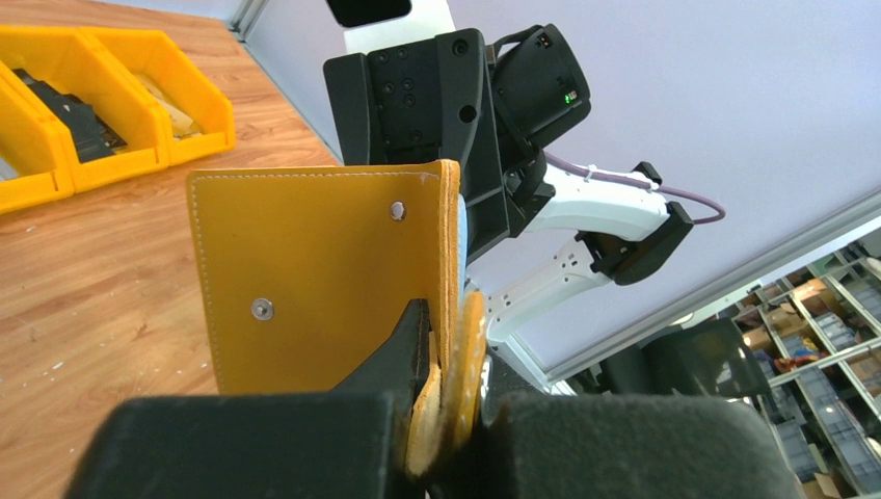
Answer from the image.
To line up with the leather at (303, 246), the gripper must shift left.
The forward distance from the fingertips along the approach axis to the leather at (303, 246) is 0.4 in.
